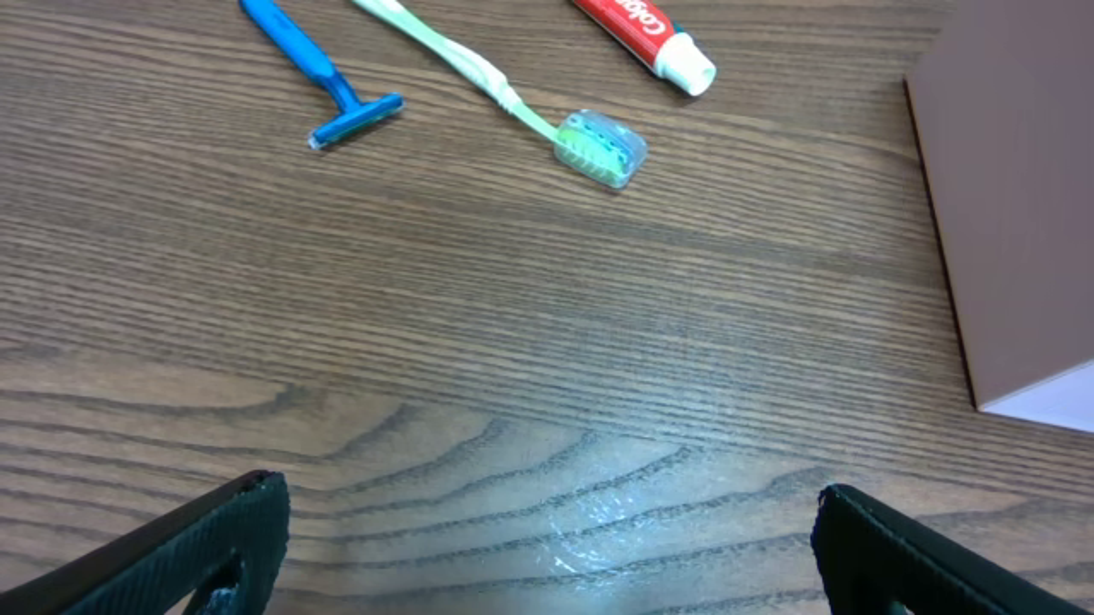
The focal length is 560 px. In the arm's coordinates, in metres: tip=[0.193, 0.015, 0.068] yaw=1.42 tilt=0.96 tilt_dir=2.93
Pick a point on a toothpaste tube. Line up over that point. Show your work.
Toothpaste tube: pixel (667, 53)
Going straight down, the gripper lands at: (518, 551)
Gap right in the image ≈ 0.060 m
Gap up in the image ≈ 0.212 m
Image right, in the arm's axes = (cos(yaw), sin(yaw)) = (cos(1.42), sin(1.42)) = (0.150, 0.989)
Image up, in the arm's axes = (-sin(yaw), cos(yaw)) = (-0.989, 0.150)
Move = gap right × image right + gap up × image up = 0.060 × (0.150, 0.989) + 0.212 × (-0.989, 0.150) = (-0.201, 0.091) m
Target = tip + move = (0.193, 0.015) + (-0.201, 0.091) = (-0.008, 0.106) m
Length of the move = √((-0.201)² + 0.091²) = 0.221 m
Lined up before moving (within 0.02 m)? 0.221 ≥ 0.02, so no
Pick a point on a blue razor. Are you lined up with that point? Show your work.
Blue razor: pixel (359, 113)
Going straight down, the gripper lands at: (518, 551)
Gap right in the image ≈ -0.072 m
Gap up in the image ≈ 0.164 m
Image right, in the arm's axes = (cos(yaw), sin(yaw)) = (cos(1.42), sin(1.42)) = (0.150, 0.989)
Image up, in the arm's axes = (-sin(yaw), cos(yaw)) = (-0.989, 0.150)
Move = gap right × image right + gap up × image up = -0.072 × (0.150, 0.989) + 0.164 × (-0.989, 0.150) = (-0.173, -0.047) m
Target = tip + move = (0.193, 0.015) + (-0.173, -0.047) = (0.020, -0.032) m
Length of the move = √((-0.173)² + (-0.047)²) = 0.179 m
Lined up (within 0.02 m)? 0.179 ≥ 0.02, so no
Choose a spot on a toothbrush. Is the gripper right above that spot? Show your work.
Toothbrush: pixel (599, 146)
Going straight down, the gripper lands at: (518, 551)
Gap right in the image ≈ 0.026 m
Gap up in the image ≈ 0.154 m
Image right, in the arm's axes = (cos(yaw), sin(yaw)) = (cos(1.42), sin(1.42)) = (0.150, 0.989)
Image up, in the arm's axes = (-sin(yaw), cos(yaw)) = (-0.989, 0.150)
Move = gap right × image right + gap up × image up = 0.026 × (0.150, 0.989) + 0.154 × (-0.989, 0.150) = (-0.148, 0.049) m
Target = tip + move = (0.193, 0.015) + (-0.148, 0.049) = (0.045, 0.064) m
Length of the move = √((-0.148)² + 0.049²) = 0.156 m
Lined up (within 0.02 m)? 0.156 ≥ 0.02, so no
